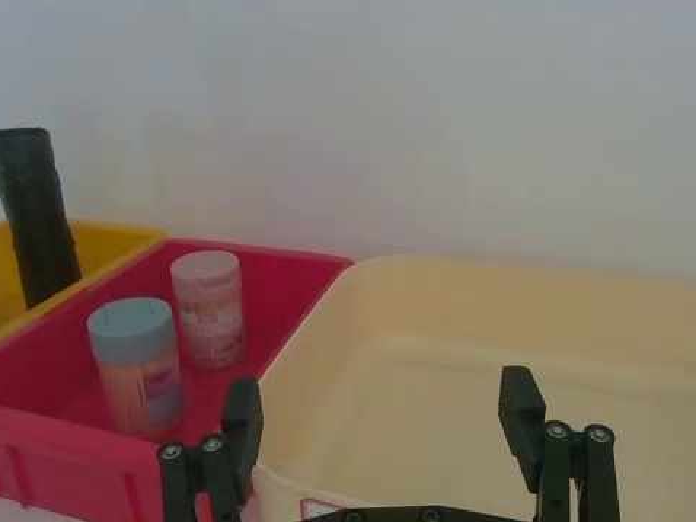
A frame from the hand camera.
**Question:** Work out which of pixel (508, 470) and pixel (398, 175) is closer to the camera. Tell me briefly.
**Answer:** Pixel (508, 470) is nearer the lens.

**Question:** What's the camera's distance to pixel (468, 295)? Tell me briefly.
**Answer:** Pixel (468, 295) sits about 436 mm away.

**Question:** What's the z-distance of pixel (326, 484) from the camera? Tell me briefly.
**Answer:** Its depth is about 334 mm.

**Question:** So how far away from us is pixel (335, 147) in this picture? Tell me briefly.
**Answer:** Somewhere near 487 mm.

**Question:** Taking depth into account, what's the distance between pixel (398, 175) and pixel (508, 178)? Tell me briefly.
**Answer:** Just about 90 mm.

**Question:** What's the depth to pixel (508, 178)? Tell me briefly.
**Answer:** I'd estimate 445 mm.

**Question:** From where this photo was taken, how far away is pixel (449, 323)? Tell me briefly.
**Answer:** The depth is 446 mm.

